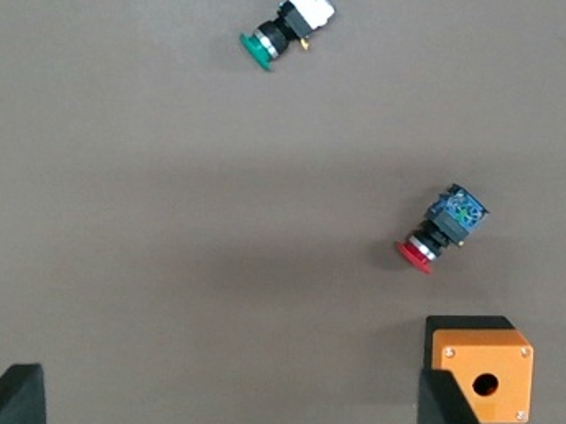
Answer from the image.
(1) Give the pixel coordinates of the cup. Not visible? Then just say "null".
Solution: null
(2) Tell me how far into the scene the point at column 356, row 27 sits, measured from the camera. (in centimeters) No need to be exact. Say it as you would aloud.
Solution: fifty-three centimetres
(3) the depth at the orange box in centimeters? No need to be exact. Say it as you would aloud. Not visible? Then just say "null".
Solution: fifty-five centimetres
